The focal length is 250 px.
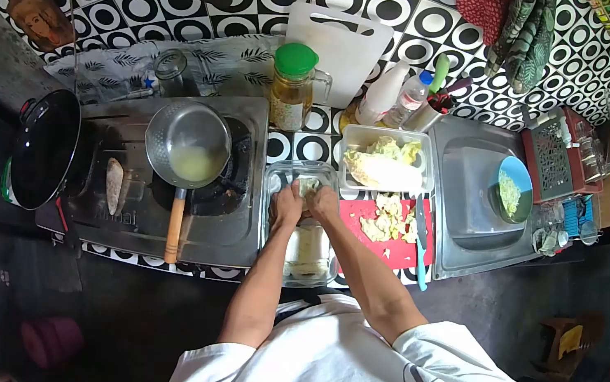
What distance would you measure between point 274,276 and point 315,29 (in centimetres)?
45.4

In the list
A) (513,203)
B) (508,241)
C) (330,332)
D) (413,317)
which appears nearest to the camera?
(413,317)

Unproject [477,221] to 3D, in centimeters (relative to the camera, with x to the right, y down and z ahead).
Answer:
(52.8, 10.1, 63.9)

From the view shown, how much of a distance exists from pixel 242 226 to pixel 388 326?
1.087 feet

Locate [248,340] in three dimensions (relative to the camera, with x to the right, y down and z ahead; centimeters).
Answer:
(-7.3, 20.5, 29.8)

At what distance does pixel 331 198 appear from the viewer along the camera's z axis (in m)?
0.553

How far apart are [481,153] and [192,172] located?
820 mm

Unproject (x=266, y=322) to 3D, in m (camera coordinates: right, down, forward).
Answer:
(-0.054, 0.198, 0.341)

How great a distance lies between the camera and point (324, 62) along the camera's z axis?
494 mm

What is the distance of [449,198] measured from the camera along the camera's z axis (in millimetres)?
675

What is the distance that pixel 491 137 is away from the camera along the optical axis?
757 millimetres

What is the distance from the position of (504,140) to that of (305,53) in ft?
2.787

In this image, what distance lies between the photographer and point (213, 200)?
0.489 meters

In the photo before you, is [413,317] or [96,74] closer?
[413,317]

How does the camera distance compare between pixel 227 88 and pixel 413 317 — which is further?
pixel 227 88

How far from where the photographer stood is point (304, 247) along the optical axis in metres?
0.579

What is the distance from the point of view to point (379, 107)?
22.57 inches

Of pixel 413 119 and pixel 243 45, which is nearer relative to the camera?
pixel 243 45

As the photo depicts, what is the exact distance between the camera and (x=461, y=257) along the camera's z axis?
0.638 m

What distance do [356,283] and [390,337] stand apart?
0.387 ft

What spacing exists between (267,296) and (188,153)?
32.1cm

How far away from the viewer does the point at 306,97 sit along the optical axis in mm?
540

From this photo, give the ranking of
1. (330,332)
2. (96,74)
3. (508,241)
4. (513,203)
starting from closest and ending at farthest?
(330,332) < (96,74) < (513,203) < (508,241)
